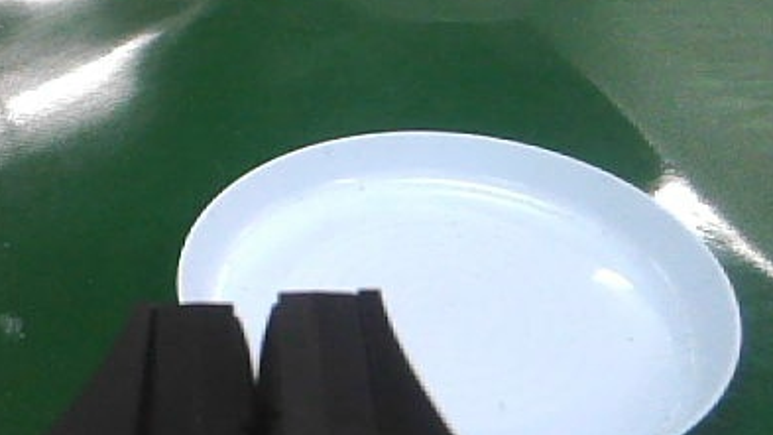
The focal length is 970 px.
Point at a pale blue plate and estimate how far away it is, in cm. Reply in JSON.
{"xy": [469, 308], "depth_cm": 34.5}
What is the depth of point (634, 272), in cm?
35.1
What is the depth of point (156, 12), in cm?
59.8
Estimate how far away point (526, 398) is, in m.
0.309
